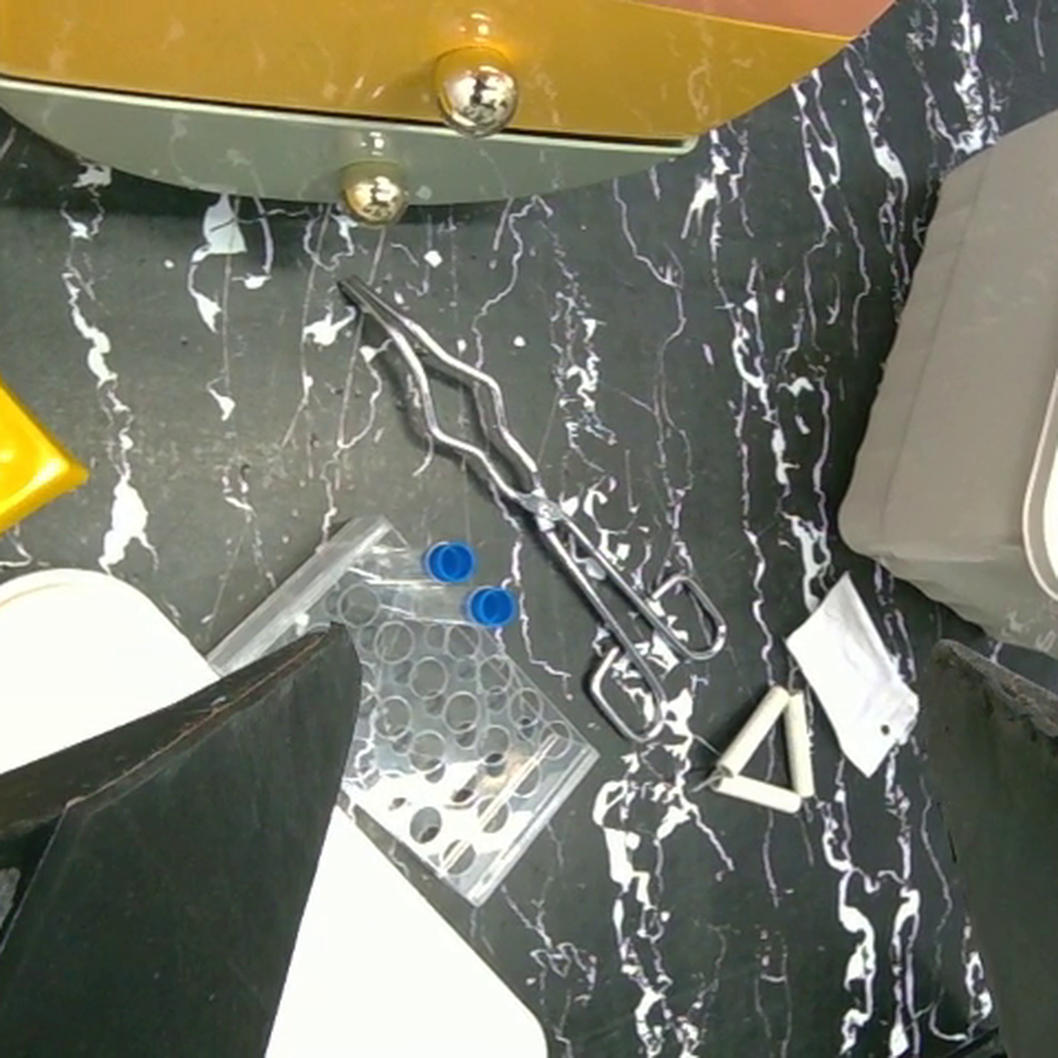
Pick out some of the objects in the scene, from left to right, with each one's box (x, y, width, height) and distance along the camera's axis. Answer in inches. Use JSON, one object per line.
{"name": "metal crucible tongs", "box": [339, 278, 388, 465], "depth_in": 17.3}
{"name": "blue cap", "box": [423, 542, 53, 42], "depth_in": 11.9}
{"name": "blue cap", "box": [465, 586, 53, 42], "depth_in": 12.1}
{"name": "white paper piece", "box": [789, 577, 130, 199], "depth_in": 20.3}

